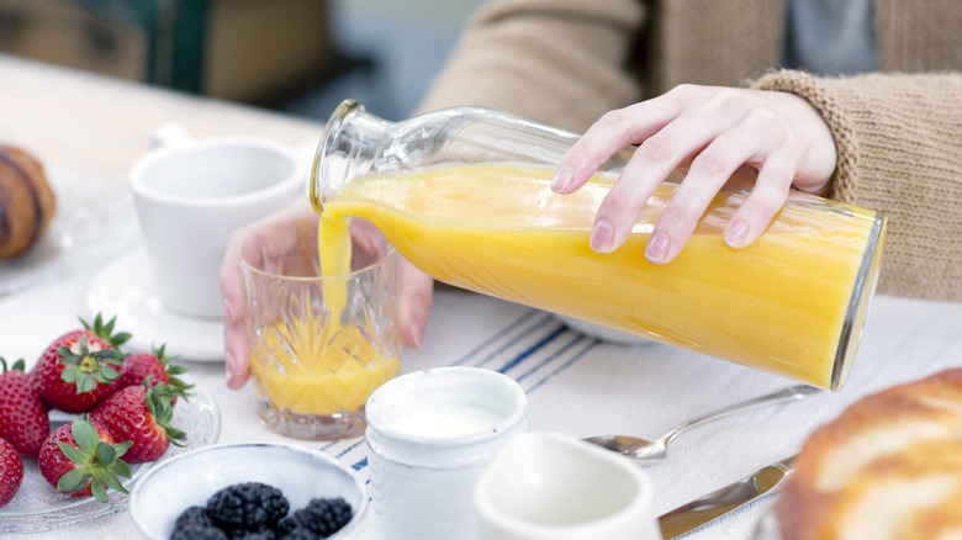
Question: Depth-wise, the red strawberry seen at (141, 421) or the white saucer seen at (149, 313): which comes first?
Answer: the red strawberry

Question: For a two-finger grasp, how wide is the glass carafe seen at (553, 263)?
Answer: about 7.3 centimetres

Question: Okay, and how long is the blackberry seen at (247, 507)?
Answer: about 3.1 centimetres

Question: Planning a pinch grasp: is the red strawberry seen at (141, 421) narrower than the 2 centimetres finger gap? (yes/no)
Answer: no

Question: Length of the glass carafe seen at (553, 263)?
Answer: about 24.8 centimetres

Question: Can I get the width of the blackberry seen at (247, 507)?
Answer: about 1.8 centimetres

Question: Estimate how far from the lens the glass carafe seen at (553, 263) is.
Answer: about 66.3 centimetres

